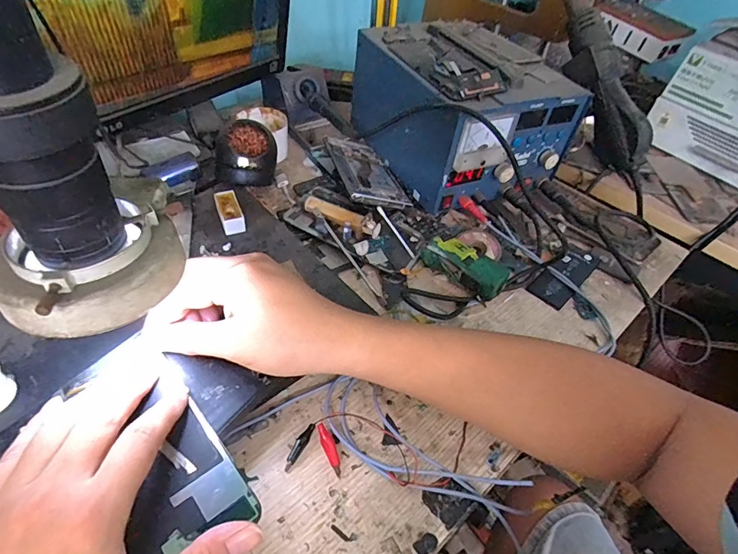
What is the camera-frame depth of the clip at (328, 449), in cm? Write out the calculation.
Edges: (318, 423), (340, 474)
Real span across the line of sight ≈ 4.1 cm
Apparent span = sqrt((340 - 318)^2 + (474 - 423)^2) = 56 px
Focal length ≈ 440 px
Depth = focal length * real span / apparent span = 440 * 4.1 / 56 = 32.2 cm
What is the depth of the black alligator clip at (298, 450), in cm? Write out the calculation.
Edges: (315, 424), (284, 470)
Real span across the line of sight ≈ 4.1 cm
Apparent span = sqrt((315 - 284)^2 + (470 - 424)^2) = 55 px
Depth = focal length * real span / apparent span = 440 * 4.1 / 55 = 32.8 cm
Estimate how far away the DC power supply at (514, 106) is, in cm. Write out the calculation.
Edges: (350, 108), (589, 108)
Real span across the line of sight ≈ 29.6 cm
Apparent span = 589 - 350 = 239 px
Depth = focal length * real span / apparent span = 440 * 29.6 / 239 = 54.5 cm
